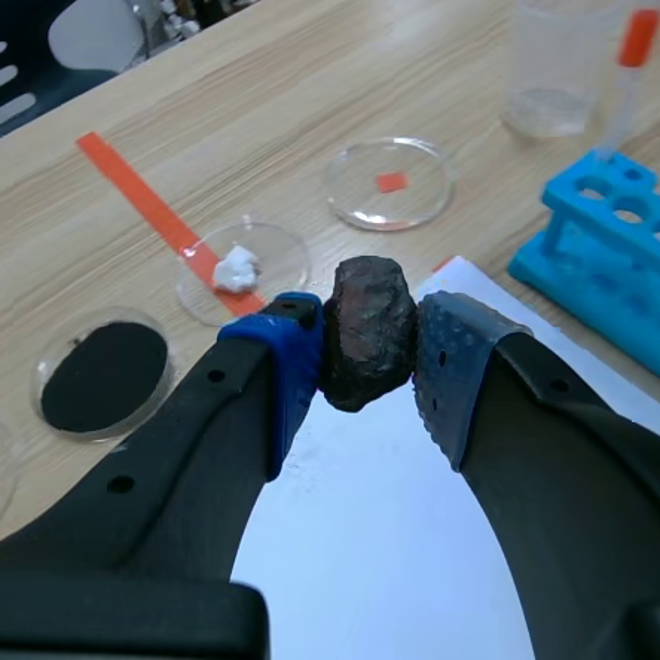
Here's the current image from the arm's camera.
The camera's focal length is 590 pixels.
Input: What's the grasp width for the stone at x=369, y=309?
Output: 0.8 inches
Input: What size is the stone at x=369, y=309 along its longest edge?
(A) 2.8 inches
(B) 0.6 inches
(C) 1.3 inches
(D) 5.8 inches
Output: (C)
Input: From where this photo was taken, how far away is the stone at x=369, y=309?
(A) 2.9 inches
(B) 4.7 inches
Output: (B)
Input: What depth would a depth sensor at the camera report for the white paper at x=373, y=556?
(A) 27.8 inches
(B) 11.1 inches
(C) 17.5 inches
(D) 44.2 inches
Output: (B)
